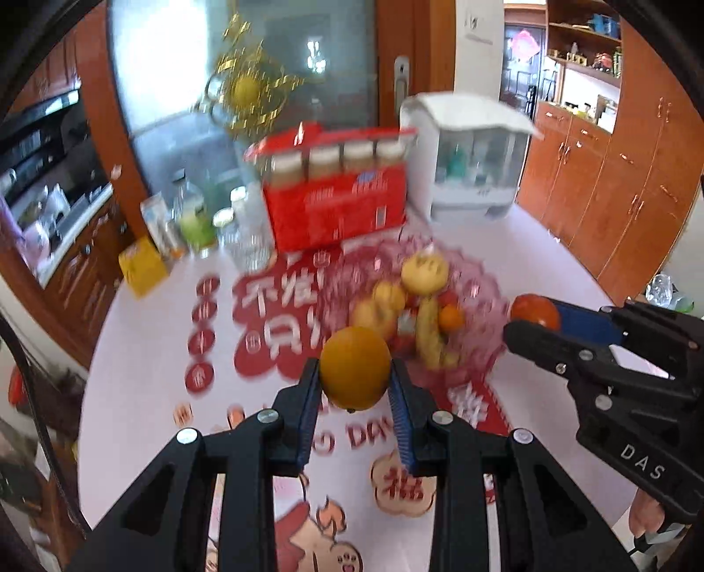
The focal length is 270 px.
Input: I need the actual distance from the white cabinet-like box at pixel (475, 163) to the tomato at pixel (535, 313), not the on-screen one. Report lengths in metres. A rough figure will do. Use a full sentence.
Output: A string stretched from the white cabinet-like box at pixel (475, 163) to the tomato at pixel (535, 313) would measure 0.50 m.
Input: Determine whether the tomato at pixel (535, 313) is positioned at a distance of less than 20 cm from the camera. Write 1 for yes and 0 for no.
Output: 1
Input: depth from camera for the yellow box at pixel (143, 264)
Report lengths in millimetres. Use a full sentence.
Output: From the viewpoint of this photo, the yellow box at pixel (143, 264) is 488 mm away.
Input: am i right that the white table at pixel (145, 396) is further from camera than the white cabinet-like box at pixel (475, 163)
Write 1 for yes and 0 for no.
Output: 0
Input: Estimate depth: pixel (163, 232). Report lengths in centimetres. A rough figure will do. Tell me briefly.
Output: Pixel (163, 232) sits 51 cm from the camera.
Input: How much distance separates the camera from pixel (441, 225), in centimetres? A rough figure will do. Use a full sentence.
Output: From where the picture was taken, pixel (441, 225) is about 59 cm away.
